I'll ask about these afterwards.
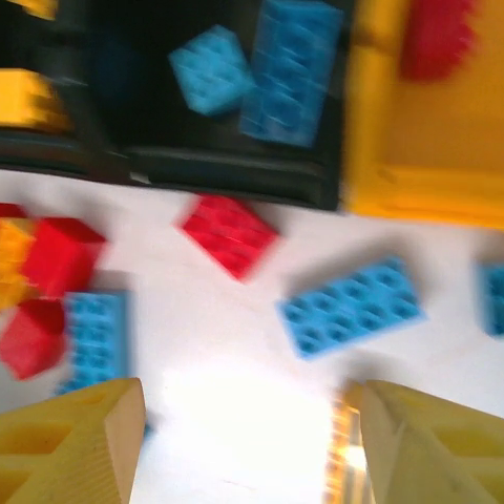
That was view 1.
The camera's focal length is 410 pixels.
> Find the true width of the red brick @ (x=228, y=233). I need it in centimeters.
4.4 cm
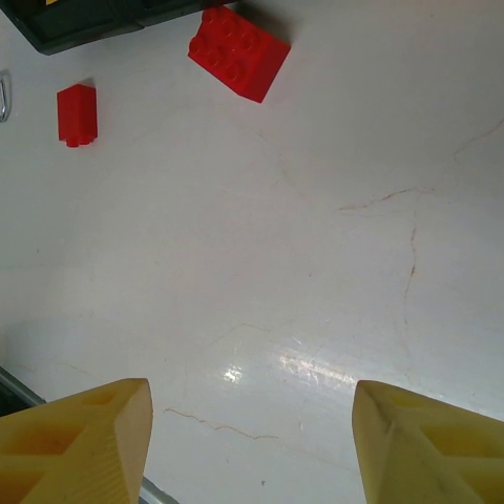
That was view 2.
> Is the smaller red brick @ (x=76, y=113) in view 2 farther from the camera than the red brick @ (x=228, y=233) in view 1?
Yep
